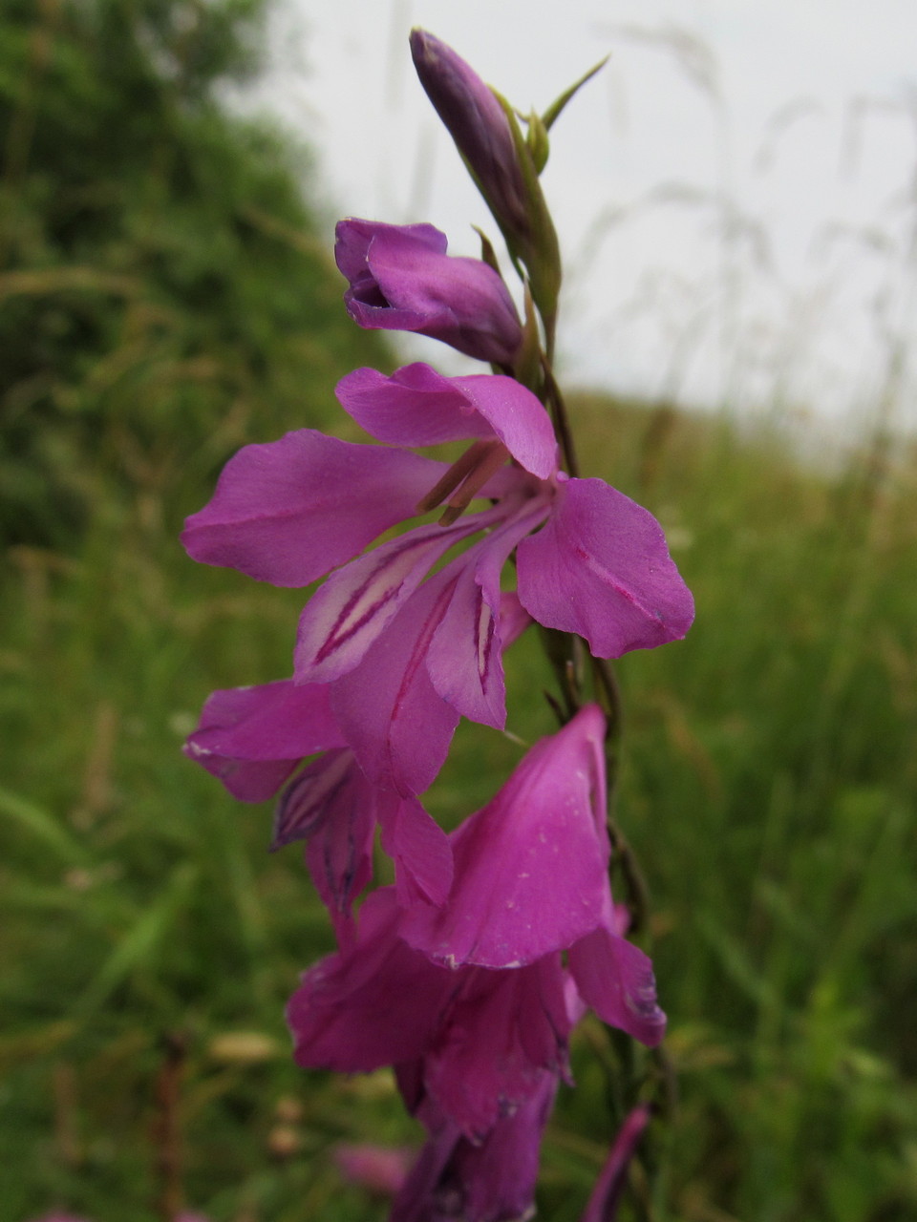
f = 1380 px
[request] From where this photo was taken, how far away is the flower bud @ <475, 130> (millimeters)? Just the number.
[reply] 113
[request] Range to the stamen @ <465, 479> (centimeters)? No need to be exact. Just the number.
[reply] 11
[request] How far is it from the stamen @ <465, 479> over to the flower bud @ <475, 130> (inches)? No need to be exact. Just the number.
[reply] 1
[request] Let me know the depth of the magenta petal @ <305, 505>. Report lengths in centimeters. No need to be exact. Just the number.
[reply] 11
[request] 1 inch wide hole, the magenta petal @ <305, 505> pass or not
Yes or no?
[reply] Yes
